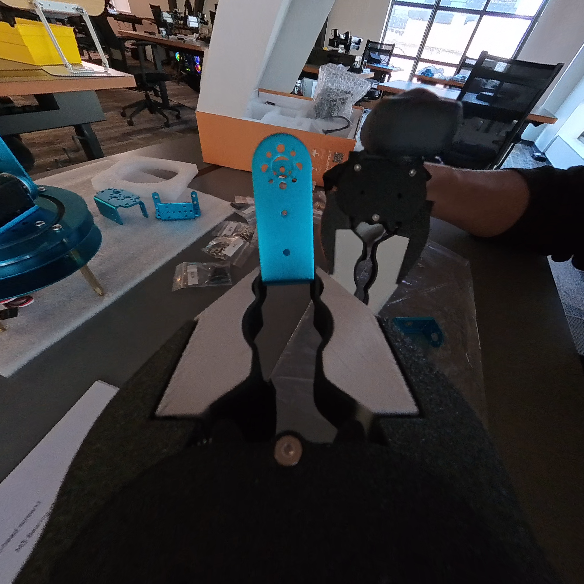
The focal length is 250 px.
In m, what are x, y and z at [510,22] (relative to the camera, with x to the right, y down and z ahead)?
(3.288, -4.063, 3.691)

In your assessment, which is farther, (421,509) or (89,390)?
(89,390)

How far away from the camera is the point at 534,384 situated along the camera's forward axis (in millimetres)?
230

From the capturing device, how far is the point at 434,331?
238mm

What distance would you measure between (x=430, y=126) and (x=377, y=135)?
0.080 ft

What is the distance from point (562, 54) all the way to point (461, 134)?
12.757 feet

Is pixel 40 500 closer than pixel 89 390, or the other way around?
pixel 40 500

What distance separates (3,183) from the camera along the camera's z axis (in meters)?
0.174

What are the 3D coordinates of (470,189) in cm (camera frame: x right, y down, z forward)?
(22.3, -12.8, 30.7)

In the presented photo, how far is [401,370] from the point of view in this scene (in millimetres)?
74

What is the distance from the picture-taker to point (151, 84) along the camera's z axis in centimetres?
264.9

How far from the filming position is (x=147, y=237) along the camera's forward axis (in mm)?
305

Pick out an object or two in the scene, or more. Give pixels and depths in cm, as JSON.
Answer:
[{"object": "dark table", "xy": [126, 316], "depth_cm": 23.0}]

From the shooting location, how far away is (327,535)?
0.041 meters

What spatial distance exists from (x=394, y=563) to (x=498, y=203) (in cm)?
40.8

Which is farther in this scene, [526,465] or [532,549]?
[526,465]

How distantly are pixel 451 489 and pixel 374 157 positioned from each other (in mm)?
215

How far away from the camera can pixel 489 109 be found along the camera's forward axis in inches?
64.61
